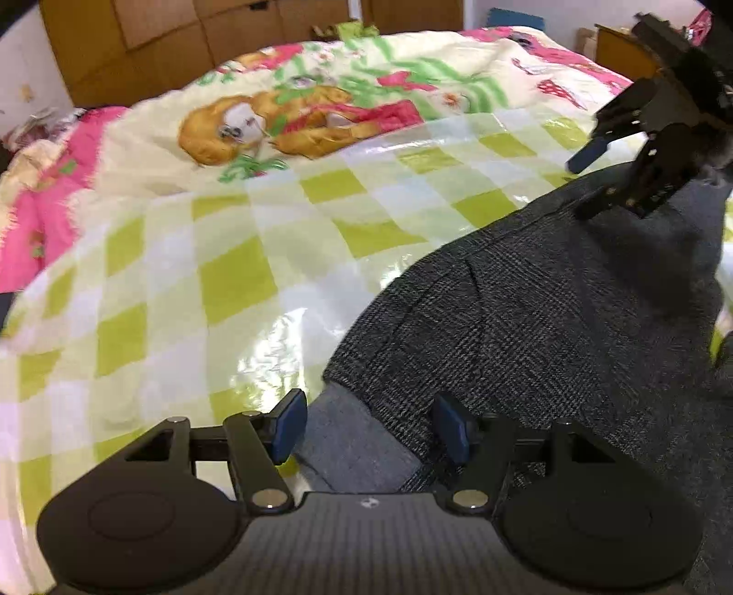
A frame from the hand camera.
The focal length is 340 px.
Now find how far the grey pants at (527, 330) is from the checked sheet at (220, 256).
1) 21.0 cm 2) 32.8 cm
1
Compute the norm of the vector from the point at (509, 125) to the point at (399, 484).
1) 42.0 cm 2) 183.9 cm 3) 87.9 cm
1
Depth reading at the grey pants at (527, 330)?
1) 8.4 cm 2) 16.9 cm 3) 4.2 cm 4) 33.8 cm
2
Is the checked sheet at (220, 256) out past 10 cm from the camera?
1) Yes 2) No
1
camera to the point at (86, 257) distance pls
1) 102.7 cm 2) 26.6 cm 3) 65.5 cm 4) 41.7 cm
2
